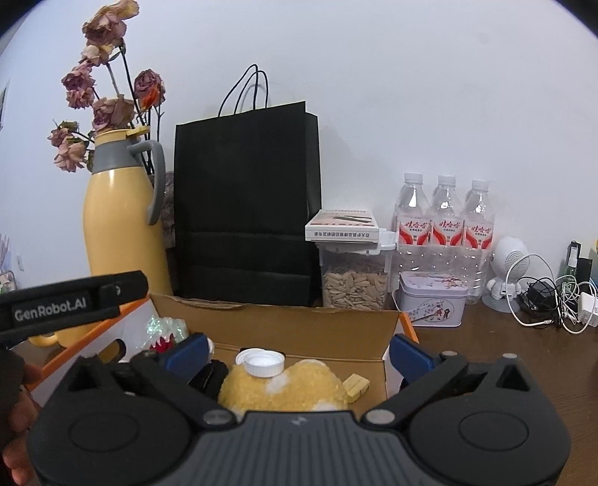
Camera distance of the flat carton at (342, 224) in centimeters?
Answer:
36.7
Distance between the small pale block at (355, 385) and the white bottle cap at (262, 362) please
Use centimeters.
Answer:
12.1
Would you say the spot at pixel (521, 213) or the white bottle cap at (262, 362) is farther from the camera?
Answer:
spot at pixel (521, 213)
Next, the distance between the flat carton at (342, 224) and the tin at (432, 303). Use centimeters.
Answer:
17.9
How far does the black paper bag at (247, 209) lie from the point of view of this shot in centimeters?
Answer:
43.5
